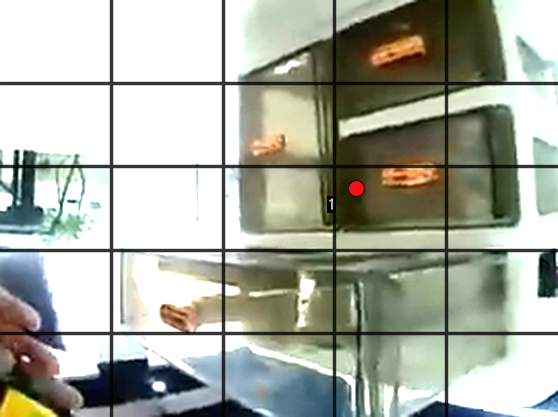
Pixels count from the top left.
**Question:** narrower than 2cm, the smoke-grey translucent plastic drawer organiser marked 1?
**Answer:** no

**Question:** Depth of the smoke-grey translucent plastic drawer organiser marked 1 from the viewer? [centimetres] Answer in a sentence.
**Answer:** Looking through the camera, the smoke-grey translucent plastic drawer organiser marked 1 is about 25.9cm away.

